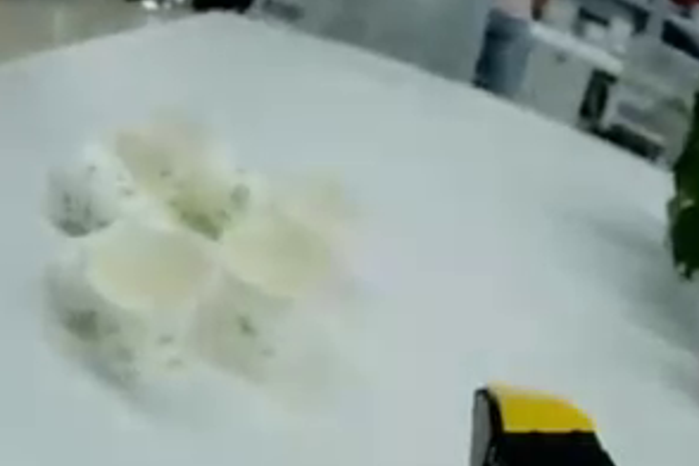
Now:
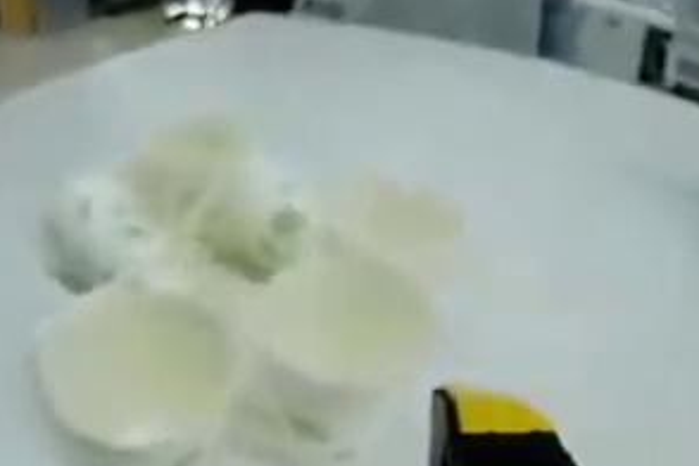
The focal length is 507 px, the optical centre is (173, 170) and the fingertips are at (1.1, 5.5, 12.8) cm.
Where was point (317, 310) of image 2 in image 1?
[260, 250]
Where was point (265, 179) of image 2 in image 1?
[225, 162]
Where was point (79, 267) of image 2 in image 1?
[81, 216]
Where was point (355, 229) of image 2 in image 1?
[293, 207]
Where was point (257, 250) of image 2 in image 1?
[214, 214]
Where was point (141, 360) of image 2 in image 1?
[149, 270]
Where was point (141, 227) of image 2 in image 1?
[131, 189]
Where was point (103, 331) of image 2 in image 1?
[117, 251]
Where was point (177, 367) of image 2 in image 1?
[172, 275]
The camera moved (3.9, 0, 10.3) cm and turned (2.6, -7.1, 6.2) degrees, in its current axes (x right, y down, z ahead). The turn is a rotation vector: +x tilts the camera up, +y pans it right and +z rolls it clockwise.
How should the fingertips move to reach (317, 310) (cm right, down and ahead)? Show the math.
Same point in image 1: (260, 250)
Lens distortion: too large to triangulate
Depth ≈ 18.5 cm
Right of the camera ≈ 5.5 cm
Down from the camera ≈ 5.4 cm
From the fingertips = (right, down, depth) − fingertips = (5.5, 5.4, 18.5) − (1.1, 5.5, 12.8) = (4.4, -0.1, 5.7) cm
Between the fingers? no
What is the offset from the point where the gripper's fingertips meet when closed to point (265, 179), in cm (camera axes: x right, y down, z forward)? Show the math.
Same point in image 1: (225, 162)
Lens distortion: small
Without the rotation = (225, 162) rotated by (-2.6, 7.1, -6.2) degrees = (290, 176)
Disparity in x = 290 − 265 = 25 px
Pixels from centre = 290 − 173 = 117 px
Depth = (focal length × move right − pixels from centre × move ahead) / disparity = (507 × 3.9 − 117 × 10.3) / 25 = (1977.3 − 1205.1) / 25 = 772.2 / 25 = 30.9 cm
Right of the camera = (x − centre x) × depth / focal length = (265 − 173) × 30.9 / 507 = 5.6 cm
Down from the camera = (y − centre y) × depth / focal length = (179 − 170) × 30.9 / 507 = 0.5 cm
From the fingertips = (right, down, depth) − fingertips = (5.6, 0.5, 30.9) − (1.1, 5.5, 12.8) = (4.5, -5.0, 18.1) cm
Between the fingers? no
